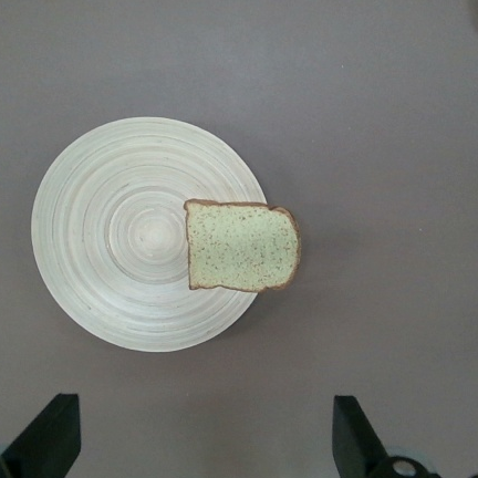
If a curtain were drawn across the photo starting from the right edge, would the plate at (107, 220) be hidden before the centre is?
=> No
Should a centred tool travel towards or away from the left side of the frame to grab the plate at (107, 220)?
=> Towards
